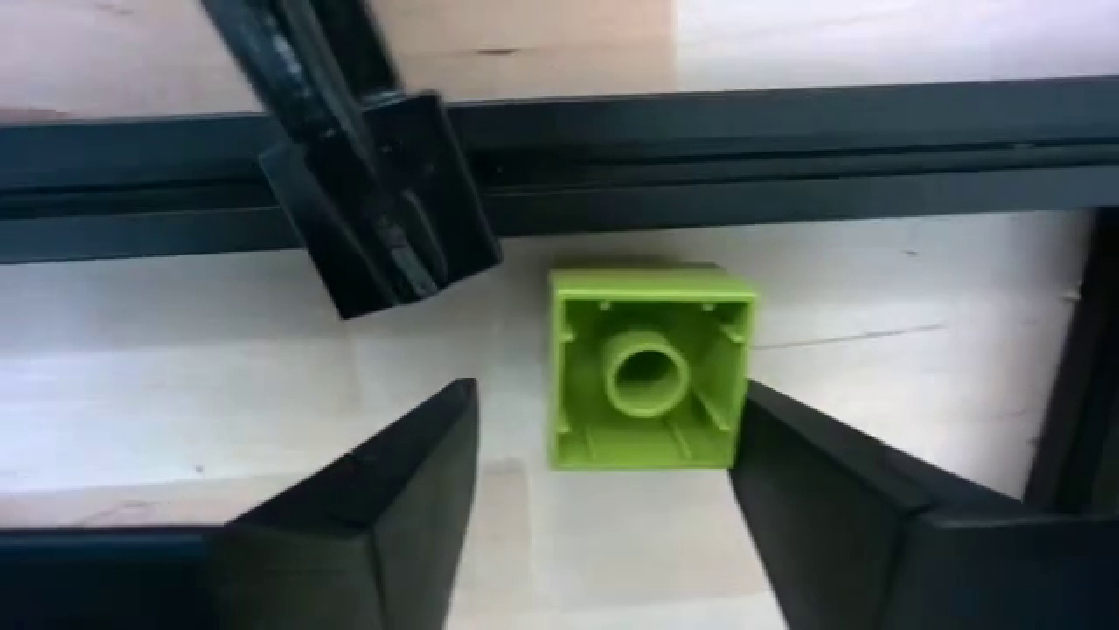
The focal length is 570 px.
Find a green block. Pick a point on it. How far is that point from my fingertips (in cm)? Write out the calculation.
Where the fingertips would meet: pixel (611, 409), depth: about 10.9 cm
Green block: pixel (651, 324), depth: about 9.8 cm
Forward = object depth - fingertip depth = 9.8 - 10.9 = -1.1 cm
Right of the fingertips: about 0.6 cm
Down from the fingertips: about -1.6 cm
Straight-line distance = sqrt(forward^2 + right^2 + down^2) = sqrt((-1.1)^2 + 0.6^2 + (-1.6)^2) = 2.0 cm
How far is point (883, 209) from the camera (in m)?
0.095
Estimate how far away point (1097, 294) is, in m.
0.115
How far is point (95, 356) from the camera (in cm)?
11.1
